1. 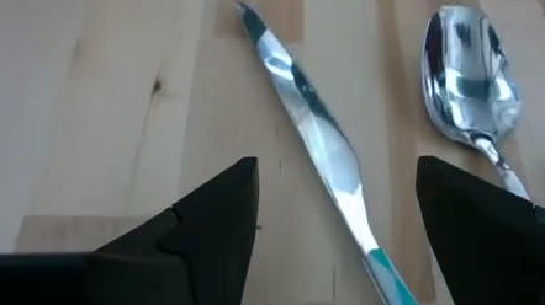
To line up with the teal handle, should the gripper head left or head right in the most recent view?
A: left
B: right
B
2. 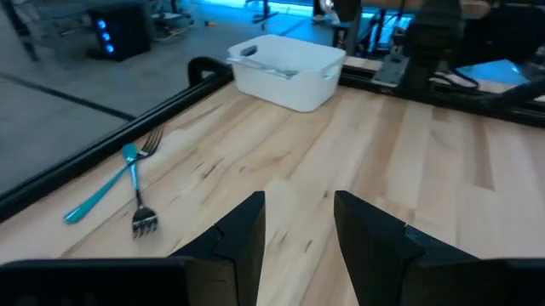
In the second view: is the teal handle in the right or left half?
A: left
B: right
A
